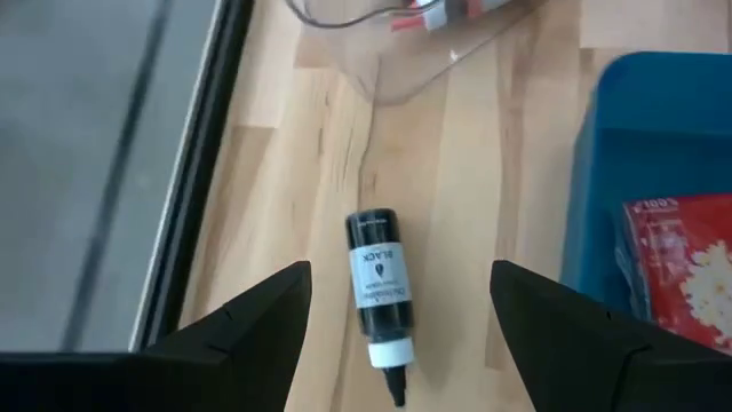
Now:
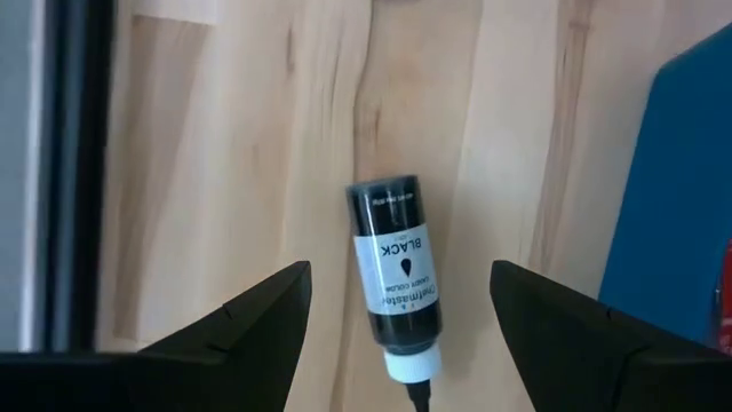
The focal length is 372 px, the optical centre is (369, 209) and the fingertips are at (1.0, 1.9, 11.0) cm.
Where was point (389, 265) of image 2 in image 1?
[367, 268]
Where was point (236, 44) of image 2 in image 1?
[288, 138]
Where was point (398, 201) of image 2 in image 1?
[376, 224]
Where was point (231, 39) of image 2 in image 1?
[286, 136]
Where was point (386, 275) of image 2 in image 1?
[365, 276]
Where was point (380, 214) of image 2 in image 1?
[365, 233]
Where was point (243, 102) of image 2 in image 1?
[289, 172]
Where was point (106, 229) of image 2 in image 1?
[196, 257]
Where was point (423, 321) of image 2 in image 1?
[395, 314]
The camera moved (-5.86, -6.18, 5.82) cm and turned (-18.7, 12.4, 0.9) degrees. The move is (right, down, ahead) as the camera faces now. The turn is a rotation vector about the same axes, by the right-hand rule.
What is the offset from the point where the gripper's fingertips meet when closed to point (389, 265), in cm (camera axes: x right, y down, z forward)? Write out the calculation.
Match in image 1: (367, 268)
Lens distortion: small
Corrected for the turn = (367, 268) rotated by (18.7, -12.4, -0.9) degrees = (284, 146)
Parallax in y = 146 − 265 = -119 px
Pixels from centre = 146 − 209 = -63 px
Depth = (focal length × move down − pixels from centre × move ahead) / parallax = (372 × (-6.18) − (-63) × 5.82) / (-119) = (-2298.96 − (-366.66)) / (-119) = -1932.3 / (-119) = 16.2 cm
Right of the camera = (x − centre x) × depth / focal length = (389 − 369) × 16.2 / 372 = 0.9 cm
Down from the camera = (y − centre y) × depth / focal length = (265 − 209) × 16.2 / 372 = 2.4 cm
Offset = (right, down, depth) − fingertips = (0.9, 2.4, 16.2) − (1.0, 1.9, 11.0) = (-0.1, 0.5, 5.2) cm
If I closed now, would that point be between the fingertips? no
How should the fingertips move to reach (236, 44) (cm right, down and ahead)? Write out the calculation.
Match in image 1: (288, 138)
Lens distortion: small
Corrected for the turn = (288, 138) rotated by (18.7, -12.4, -0.9) degrees = (177, -12)
Parallax in x = 177 − 236 = -59 px
Pixels from centre = 177 − 369 = -192 px
Depth = (focal length × move right − pixels from centre × move ahead) / parallax = (372 × (-5.86) − (-192) × 5.82) / (-59) = (-2179.92 − (-1117.44)) / (-59) = -1062.48 / (-59) = 18.0 cm
Right of the camera = (x − centre x) × depth / focal length = (236 − 369) × 18.0 / 372 = -6.4 cm
Down from the camera = (y − centre y) × depth / focal length = (44 − 209) × 18.0 / 372 = -8.0 cm
Offset = (right, down, depth) − fingertips = (-6.4, -8.0, 18.0) − (1.0, 1.9, 11.0) = (-7.4, -9.9, 7.0) cm
If I closed now, would that point be between the fingertips? no
